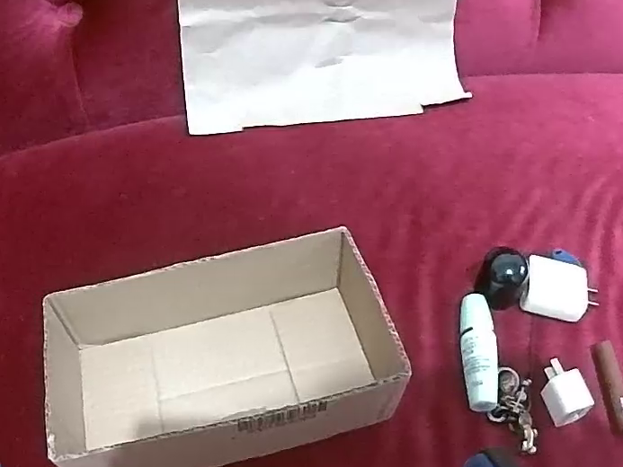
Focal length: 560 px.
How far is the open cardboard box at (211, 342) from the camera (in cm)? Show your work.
Real span ≈ 13.6 cm
Endpoints: (193, 261), (240, 462)
Span in the image = √((240 − 193)² + (462 − 261)²) = 206 px
Distance = focal length × real span ÷ span in the image = 560 × 13.6 ÷ 206 = 37.0 cm
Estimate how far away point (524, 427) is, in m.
0.338
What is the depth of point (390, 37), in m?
0.547
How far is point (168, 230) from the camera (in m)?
0.479
